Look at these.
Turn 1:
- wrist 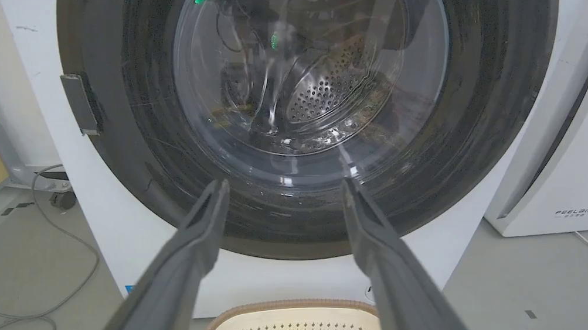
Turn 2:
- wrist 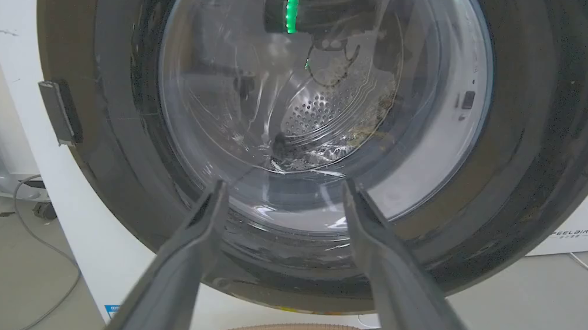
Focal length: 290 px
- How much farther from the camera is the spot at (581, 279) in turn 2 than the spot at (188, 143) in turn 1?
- 36.5 centimetres
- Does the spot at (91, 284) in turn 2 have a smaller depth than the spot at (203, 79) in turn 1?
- no
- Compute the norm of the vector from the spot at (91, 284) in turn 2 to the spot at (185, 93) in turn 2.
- approximately 33.1 centimetres
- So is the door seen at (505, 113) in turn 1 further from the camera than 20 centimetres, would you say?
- yes
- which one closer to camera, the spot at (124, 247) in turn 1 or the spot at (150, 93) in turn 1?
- the spot at (150, 93) in turn 1
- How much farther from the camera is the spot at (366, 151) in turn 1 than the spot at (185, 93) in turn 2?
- 9.4 centimetres
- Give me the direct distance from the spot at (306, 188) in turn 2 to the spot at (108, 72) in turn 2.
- approximately 25.6 centimetres
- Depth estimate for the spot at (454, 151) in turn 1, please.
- approximately 35.8 centimetres
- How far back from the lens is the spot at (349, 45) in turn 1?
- approximately 35.0 centimetres
